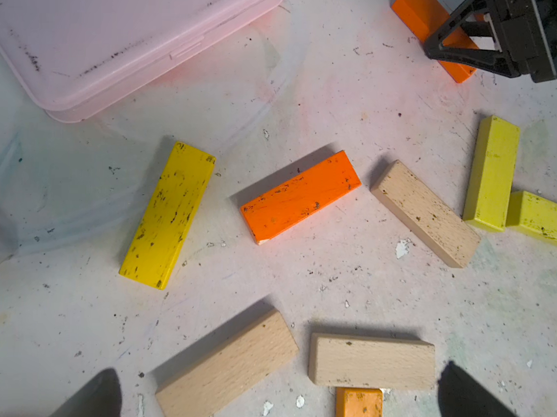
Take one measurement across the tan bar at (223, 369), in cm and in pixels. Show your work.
Physical size ~ 3.1 cm
Edges: (212, 352), (240, 394)
Apparent size = sqrt((240 - 212)**2 + (394 - 352)**2) = 50 px
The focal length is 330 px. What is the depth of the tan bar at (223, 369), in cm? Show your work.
Depth = focal length * physical size / apparent size = 330 * 3.1 / 50 = 20.5 cm
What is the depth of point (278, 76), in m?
0.260
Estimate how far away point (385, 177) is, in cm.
25.0
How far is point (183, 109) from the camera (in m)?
0.242
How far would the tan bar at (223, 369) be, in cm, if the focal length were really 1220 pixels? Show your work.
Depth = focal length * physical size / apparent size = 1220 * 3.1 / 50 = 75.6 cm
